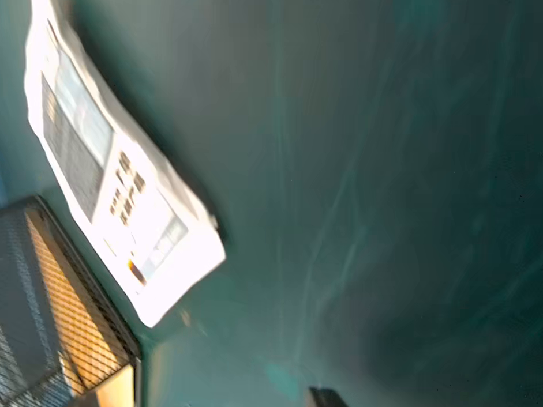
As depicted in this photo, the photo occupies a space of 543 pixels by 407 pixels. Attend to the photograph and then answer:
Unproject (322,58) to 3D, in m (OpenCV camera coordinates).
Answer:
(0.009, -0.026, 0.078)

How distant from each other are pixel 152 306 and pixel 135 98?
8.5 cm

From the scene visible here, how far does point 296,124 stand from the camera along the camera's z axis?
8.8cm

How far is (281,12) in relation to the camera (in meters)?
0.08

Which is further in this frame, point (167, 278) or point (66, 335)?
point (66, 335)

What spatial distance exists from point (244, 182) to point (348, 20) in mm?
46

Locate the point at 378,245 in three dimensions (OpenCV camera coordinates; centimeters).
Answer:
(2.1, 0.8, 8.6)

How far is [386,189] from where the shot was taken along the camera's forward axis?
0.08m

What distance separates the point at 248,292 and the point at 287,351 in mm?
20

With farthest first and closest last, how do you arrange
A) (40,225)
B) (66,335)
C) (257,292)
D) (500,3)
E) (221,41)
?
(66,335) > (40,225) > (257,292) > (221,41) > (500,3)

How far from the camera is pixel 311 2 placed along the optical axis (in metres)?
0.08

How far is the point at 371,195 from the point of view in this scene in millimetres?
83

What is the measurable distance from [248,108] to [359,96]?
2.9 centimetres

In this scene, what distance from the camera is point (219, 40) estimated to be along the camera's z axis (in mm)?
94

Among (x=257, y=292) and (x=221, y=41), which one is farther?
(x=257, y=292)

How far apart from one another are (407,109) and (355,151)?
0.01 meters

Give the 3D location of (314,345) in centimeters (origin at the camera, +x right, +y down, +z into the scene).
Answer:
(1.1, 3.6, 11.1)

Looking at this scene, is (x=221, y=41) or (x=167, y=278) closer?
(x=221, y=41)

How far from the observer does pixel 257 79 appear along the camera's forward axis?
91mm

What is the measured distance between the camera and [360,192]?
0.277ft

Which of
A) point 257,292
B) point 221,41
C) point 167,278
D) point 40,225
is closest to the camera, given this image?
point 221,41

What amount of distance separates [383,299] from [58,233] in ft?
0.82

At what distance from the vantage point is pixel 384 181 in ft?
0.26
